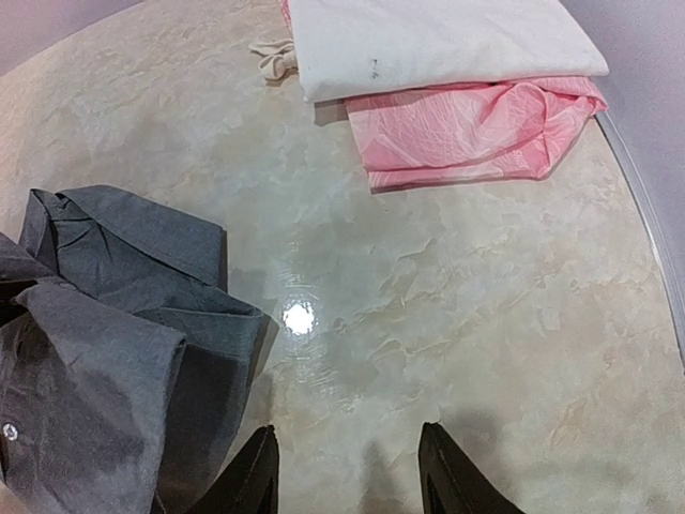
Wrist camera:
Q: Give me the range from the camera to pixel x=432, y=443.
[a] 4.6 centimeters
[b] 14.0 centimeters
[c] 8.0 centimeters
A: [c]
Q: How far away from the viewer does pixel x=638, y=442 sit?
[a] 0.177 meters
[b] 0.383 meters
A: [a]
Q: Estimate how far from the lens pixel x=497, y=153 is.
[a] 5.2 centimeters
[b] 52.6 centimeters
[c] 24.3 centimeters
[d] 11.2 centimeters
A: [c]
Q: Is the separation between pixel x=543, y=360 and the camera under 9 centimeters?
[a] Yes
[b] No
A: [b]
